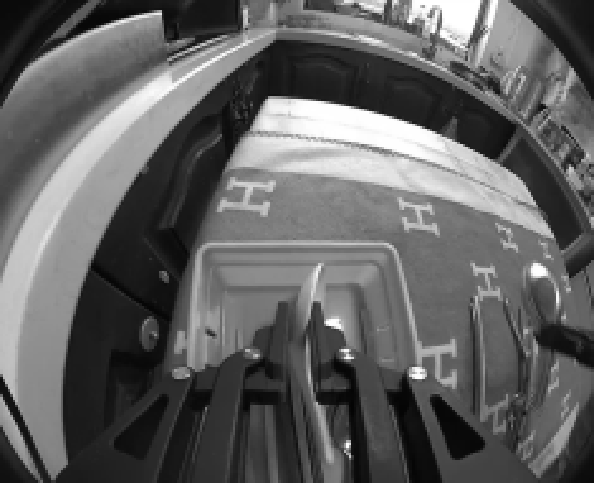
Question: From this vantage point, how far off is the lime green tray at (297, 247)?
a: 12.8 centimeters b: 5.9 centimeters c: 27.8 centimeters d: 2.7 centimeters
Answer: a

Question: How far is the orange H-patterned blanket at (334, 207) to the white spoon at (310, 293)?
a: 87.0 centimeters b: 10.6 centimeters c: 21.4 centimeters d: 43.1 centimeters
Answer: b

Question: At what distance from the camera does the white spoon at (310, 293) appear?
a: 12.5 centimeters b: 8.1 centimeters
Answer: a

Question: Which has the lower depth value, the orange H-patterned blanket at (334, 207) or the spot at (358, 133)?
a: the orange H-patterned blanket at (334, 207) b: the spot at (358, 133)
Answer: a

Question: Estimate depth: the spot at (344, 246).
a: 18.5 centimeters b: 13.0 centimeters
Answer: b

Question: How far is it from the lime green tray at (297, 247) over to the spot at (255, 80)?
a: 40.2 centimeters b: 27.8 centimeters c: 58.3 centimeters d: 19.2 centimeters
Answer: c

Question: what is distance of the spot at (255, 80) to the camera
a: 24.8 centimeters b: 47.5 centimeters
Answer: b

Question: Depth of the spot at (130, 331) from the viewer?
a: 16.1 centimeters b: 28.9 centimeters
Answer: a

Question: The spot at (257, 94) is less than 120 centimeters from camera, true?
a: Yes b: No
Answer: a

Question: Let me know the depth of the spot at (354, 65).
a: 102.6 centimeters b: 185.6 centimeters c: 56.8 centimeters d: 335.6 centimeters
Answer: c

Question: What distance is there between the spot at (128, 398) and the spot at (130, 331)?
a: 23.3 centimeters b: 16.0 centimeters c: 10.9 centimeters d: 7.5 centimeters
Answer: d

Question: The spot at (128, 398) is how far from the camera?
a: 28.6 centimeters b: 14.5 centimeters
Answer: b

